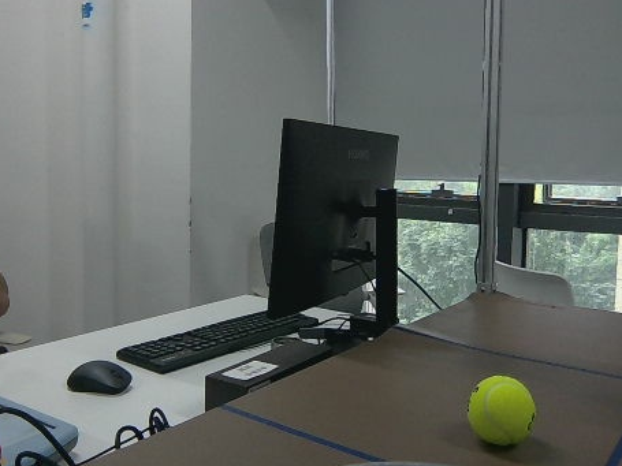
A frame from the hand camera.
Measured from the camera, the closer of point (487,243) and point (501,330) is point (501,330).
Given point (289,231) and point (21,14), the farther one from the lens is point (21,14).
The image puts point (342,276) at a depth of 3.9 ft.
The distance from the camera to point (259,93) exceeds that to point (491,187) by 4.2 ft.
